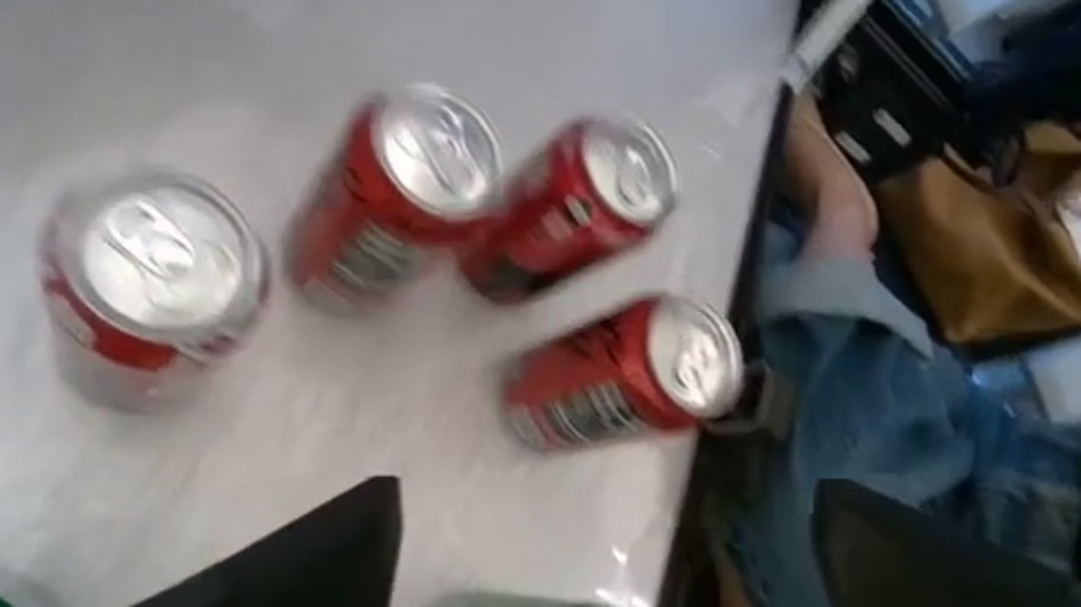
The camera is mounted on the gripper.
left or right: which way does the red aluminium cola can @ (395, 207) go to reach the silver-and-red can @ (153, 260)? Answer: left
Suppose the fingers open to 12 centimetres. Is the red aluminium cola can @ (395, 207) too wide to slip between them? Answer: no
